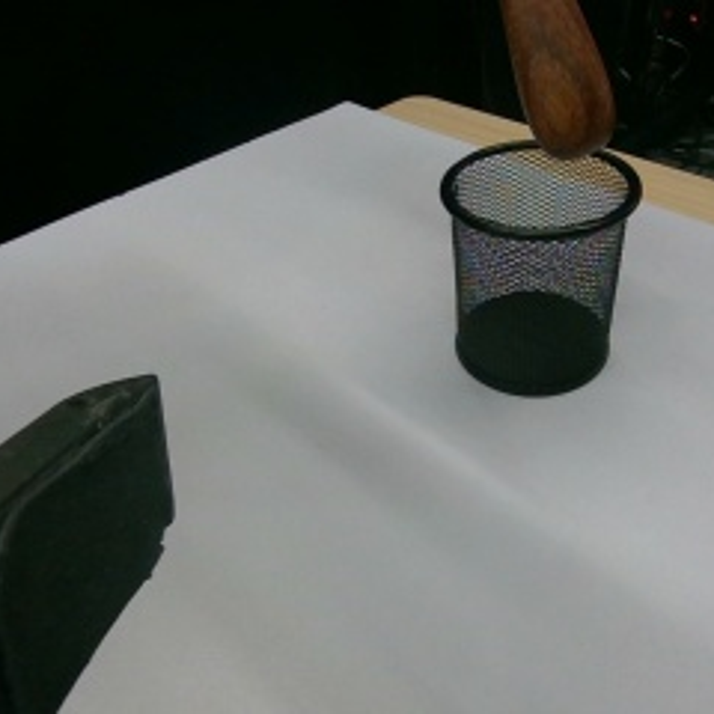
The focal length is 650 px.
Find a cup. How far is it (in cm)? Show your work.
Position in the image: (542, 209)
Opposite edges: (457, 257), (616, 282)
Size in the image = sqrt((616 - 457)^2 + (282 - 257)^2) = 161 px
Physical size ≈ 7.4 cm
Distance from the camera = focal length * physical size / size in the image = 650 * 7.4 / 161 = 29.9 cm
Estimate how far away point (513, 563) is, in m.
0.260
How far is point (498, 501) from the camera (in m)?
0.282
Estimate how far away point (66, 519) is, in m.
0.064
